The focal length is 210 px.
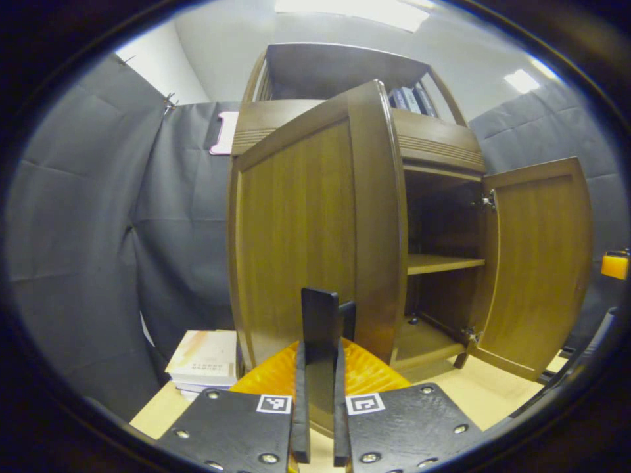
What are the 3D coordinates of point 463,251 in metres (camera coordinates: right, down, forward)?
(0.414, 0.046, 0.484)

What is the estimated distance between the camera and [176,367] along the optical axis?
31.4 cm

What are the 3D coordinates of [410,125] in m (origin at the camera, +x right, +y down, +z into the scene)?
(0.208, -0.278, 0.369)

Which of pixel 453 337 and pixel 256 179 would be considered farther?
pixel 453 337

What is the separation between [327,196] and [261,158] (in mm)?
150

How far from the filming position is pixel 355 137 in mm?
157

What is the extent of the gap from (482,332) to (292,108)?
746 millimetres

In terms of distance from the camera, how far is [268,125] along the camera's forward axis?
0.342 m

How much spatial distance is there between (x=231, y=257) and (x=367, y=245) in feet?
0.854

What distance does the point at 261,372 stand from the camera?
0.089 meters

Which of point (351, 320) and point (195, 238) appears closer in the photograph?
point (351, 320)

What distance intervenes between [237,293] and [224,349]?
0.306 metres

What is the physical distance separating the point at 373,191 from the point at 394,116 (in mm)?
366

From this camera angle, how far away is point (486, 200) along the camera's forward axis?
14.55 inches

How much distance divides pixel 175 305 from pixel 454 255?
1090 mm

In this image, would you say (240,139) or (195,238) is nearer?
(240,139)

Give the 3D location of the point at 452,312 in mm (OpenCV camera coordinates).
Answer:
(426, 266, 512)

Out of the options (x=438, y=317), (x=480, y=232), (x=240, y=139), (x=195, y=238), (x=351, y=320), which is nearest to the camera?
(x=351, y=320)

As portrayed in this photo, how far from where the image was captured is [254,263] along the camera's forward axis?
0.288 meters

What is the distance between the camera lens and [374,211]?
145mm

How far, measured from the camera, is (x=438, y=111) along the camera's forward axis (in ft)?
1.736

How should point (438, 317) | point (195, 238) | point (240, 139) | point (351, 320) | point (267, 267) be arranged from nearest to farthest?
point (351, 320) → point (267, 267) → point (240, 139) → point (438, 317) → point (195, 238)

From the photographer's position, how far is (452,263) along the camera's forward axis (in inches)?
15.84
